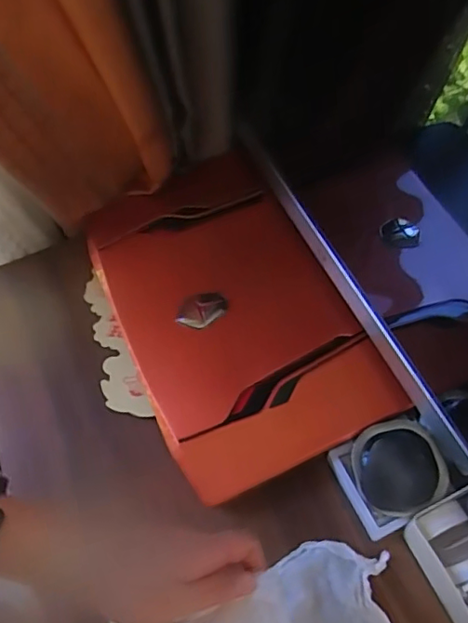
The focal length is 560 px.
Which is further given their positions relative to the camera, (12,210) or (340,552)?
(12,210)

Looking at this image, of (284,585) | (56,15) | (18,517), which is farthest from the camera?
(284,585)

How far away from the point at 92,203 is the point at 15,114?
16.3cm

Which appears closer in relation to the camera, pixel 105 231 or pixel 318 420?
pixel 318 420

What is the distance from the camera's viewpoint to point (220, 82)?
0.64 m

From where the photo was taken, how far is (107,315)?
2.157 ft

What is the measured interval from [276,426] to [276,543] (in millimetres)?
111

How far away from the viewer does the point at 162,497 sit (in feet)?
1.84

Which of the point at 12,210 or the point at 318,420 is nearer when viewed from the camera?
the point at 318,420

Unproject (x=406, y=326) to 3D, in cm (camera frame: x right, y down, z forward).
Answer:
(18.4, 1.6, 60.0)

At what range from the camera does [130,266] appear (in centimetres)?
67.2

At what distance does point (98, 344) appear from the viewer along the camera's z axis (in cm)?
64.2

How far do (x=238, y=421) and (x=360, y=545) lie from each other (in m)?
0.16

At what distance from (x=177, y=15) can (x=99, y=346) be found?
1.159ft

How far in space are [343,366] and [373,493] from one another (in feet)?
0.42

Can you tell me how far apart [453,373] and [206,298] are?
27.4 cm

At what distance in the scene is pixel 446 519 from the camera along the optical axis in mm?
483

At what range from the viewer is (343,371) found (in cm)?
56.1

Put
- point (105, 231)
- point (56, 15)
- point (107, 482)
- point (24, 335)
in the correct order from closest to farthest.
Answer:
point (56, 15)
point (107, 482)
point (24, 335)
point (105, 231)

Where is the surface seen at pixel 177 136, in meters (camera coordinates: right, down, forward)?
(-0.064, -0.197, 0.635)

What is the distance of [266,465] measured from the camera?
0.53 metres

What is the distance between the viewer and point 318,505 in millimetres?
543

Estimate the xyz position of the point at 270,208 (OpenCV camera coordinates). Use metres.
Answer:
(0.042, -0.119, 0.654)
